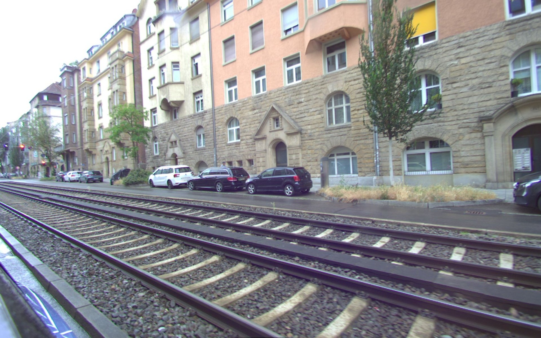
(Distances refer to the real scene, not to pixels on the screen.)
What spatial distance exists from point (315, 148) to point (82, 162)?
46.0 m

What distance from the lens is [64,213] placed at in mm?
11053

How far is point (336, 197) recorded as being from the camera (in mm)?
11939

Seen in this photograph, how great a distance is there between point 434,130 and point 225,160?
1530 cm

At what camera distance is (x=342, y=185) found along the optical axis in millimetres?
13595

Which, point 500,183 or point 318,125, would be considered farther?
point 318,125

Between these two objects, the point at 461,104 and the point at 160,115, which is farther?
the point at 160,115

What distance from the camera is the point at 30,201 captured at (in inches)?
620

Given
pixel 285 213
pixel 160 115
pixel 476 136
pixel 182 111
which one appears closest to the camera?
pixel 285 213

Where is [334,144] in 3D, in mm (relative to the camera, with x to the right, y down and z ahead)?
(4119, -1388, 17013)

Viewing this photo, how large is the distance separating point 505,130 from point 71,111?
58.3 meters

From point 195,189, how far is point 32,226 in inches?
417

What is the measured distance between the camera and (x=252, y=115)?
21464 millimetres

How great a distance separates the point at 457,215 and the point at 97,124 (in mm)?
47143

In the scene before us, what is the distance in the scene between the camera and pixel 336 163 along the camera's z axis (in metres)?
17.5

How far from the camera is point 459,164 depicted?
42.4ft

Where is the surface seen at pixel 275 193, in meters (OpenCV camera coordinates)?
(0.50, 1.38, 15.34)

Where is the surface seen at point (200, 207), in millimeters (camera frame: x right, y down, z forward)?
(-2456, 1416, 10427)

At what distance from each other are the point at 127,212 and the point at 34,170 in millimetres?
83817

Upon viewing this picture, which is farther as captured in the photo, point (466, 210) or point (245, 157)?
point (245, 157)

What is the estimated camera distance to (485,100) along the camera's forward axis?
1225 centimetres

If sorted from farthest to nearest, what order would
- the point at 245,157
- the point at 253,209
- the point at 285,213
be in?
the point at 245,157, the point at 253,209, the point at 285,213

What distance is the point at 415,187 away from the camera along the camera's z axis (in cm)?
1170
